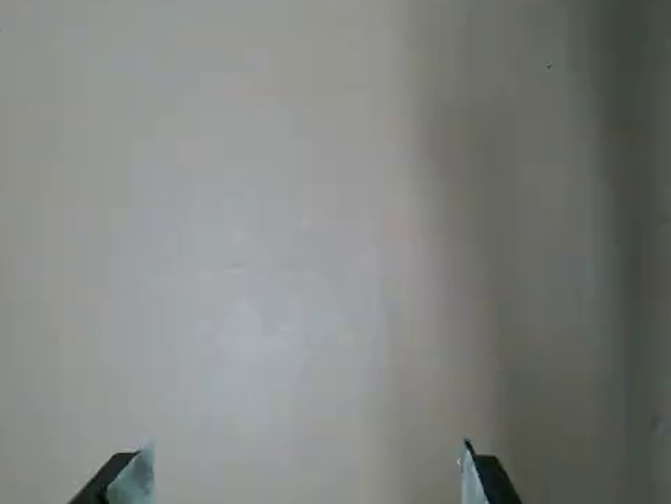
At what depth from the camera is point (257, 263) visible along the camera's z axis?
1.894 ft

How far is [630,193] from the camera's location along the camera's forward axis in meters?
0.552

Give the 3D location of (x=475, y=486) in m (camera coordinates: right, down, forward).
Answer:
(0.033, 0.054, 0.124)

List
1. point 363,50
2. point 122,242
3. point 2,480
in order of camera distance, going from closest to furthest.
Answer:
point 363,50 → point 122,242 → point 2,480

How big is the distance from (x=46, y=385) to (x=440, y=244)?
46.1 cm

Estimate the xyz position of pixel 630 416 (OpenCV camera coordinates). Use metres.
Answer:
(0.322, 0.180, 0.586)

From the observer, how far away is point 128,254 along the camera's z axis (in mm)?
581

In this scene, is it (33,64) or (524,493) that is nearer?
(33,64)

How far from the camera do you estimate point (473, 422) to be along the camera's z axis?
0.594 m

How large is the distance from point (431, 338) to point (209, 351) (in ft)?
0.789

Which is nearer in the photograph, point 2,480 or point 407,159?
point 407,159

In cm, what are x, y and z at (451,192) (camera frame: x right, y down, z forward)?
(11.7, -5.9, 55.9)

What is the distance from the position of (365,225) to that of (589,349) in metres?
0.273

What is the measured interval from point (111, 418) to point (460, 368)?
393mm

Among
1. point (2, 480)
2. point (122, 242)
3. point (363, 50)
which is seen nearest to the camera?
point (363, 50)

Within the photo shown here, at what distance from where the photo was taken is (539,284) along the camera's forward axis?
1.867 ft

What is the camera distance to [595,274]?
0.565 meters

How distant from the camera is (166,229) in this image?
1.888 ft

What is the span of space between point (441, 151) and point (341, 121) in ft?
0.341

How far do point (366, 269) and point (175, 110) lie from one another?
250 mm

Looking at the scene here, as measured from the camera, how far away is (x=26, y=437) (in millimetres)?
618

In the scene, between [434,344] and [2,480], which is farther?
[2,480]

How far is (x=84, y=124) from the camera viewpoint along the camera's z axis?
562mm
